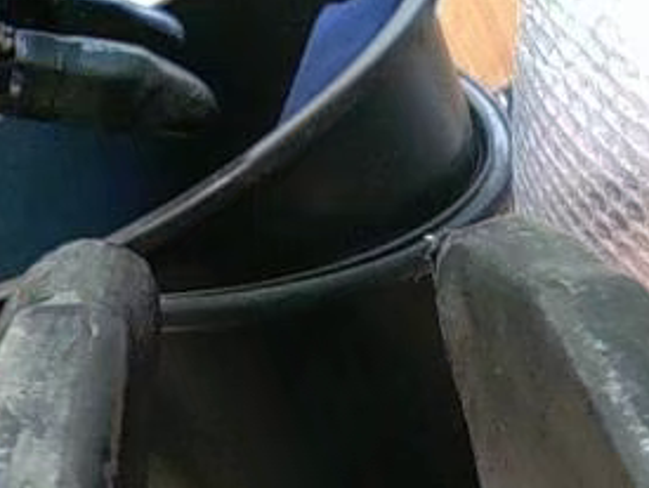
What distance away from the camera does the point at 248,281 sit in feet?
1.014

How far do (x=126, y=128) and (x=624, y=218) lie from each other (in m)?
0.186

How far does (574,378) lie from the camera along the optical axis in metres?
0.068

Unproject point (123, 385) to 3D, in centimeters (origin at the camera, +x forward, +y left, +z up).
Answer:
(6.7, 1.5, -1.0)

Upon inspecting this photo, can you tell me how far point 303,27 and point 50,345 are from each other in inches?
16.34

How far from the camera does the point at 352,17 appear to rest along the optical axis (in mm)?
380

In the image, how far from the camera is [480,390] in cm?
9.0

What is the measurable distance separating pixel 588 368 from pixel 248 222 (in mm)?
236

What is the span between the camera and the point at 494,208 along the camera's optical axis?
35.0 cm

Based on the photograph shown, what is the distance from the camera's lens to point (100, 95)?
344 millimetres

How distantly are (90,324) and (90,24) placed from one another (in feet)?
1.106

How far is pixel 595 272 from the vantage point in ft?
0.258

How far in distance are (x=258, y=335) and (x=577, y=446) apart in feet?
0.797

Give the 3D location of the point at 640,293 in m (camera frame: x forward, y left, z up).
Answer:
(0.076, -0.024, -0.004)

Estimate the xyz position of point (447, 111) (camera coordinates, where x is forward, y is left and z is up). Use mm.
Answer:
(347, -42, 48)

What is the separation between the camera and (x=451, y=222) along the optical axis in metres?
0.342

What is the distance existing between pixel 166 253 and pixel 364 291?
6.6 cm

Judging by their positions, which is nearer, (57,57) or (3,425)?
(3,425)

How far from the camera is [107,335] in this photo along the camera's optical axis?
0.070 m

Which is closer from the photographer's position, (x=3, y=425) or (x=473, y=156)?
(x=3, y=425)
